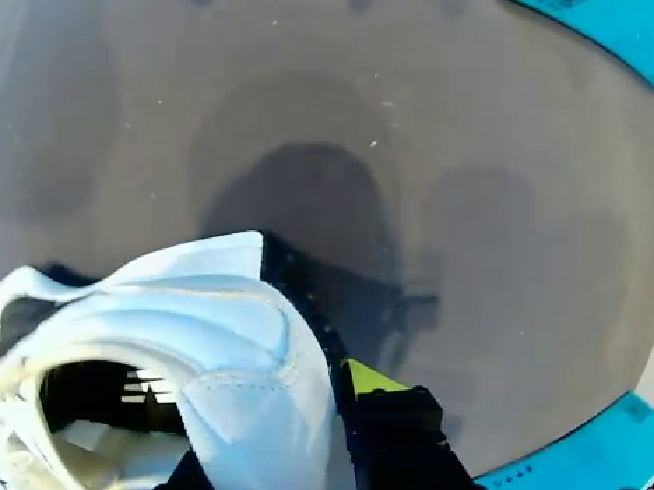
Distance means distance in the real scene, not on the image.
(1) For the log: distance between the spot at pixel x=460, y=71 and the spot at pixel x=338, y=117?
Solution: 7.6 centimeters
(2) Which is closer to where the photo was taken from, the spot at pixel x=537, y=380 or the spot at pixel x=336, y=243?
Solution: The spot at pixel x=336, y=243
(3) Straight-line distance, the spot at pixel x=336, y=243 to the spot at pixel x=173, y=184?
Solution: 8.8 centimeters
(4) The spot at pixel x=365, y=66 is how far from the camera?
Solution: 12.8 centimeters
(5) What's the depth of the spot at pixel x=173, y=184 in this frame?
Solution: 13.4 centimeters
(6) What's the camera depth reading for the spot at pixel x=521, y=349?
Solution: 16.5 centimeters
